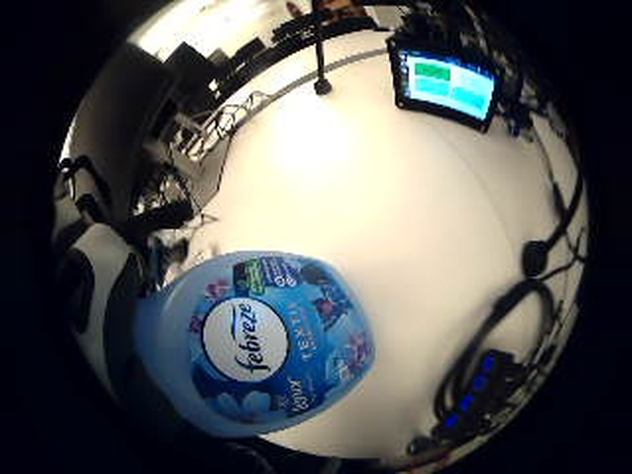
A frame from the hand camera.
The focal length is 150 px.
What is the distance between the camera and the spot at pixel <295, 228>?
[A] 17.6 cm
[B] 49.9 cm
[C] 29.6 cm
Answer: A
What's the 3D distance the spot at pixel <332, 139> to the spot at pixel <390, 230>?
[A] 23.1 cm
[B] 15.1 cm
[C] 6.5 cm
[D] 9.9 cm
Answer: B
Range to the spot at pixel <390, 230>?
[A] 29.2 cm
[B] 13.4 cm
Answer: B
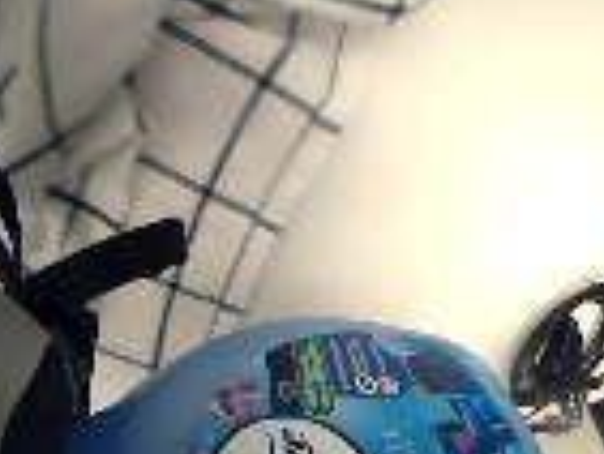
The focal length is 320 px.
What is the distance between the camera and the spot at pixel <323, 310>?
[A] 20.9 cm
[B] 10.6 cm
[C] 5.3 cm
Answer: A
What's the 3D distance the spot at pixel <507, 87> to the spot at pixel <503, 212>?
[A] 8.4 cm
[B] 4.2 cm
[C] 5.9 cm
[D] 12.0 cm
Answer: A
Range to the spot at pixel <460, 23>?
[A] 5.6 cm
[B] 14.8 cm
[C] 9.1 cm
Answer: B
